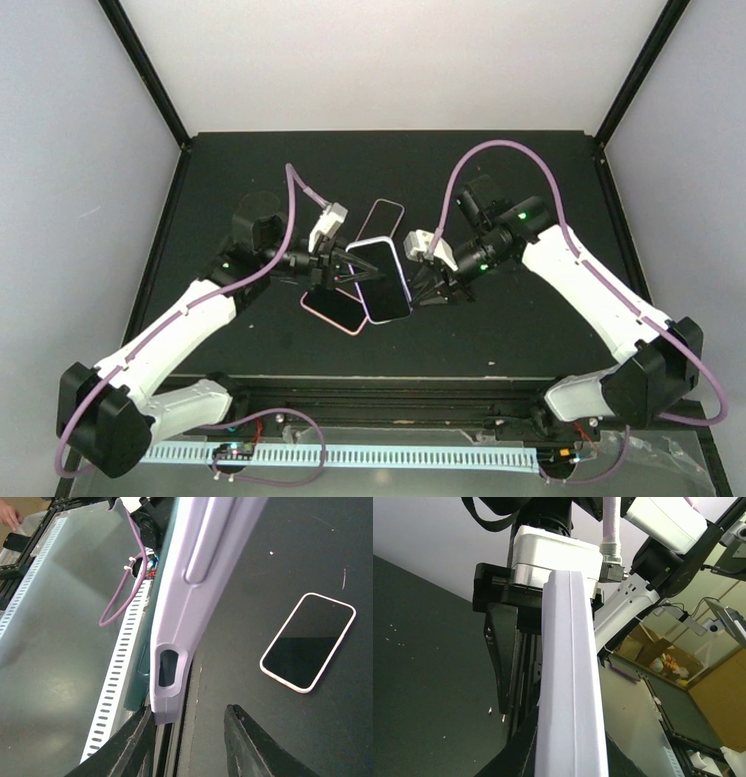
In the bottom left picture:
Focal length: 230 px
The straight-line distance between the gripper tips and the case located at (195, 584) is 6.4 centimetres.
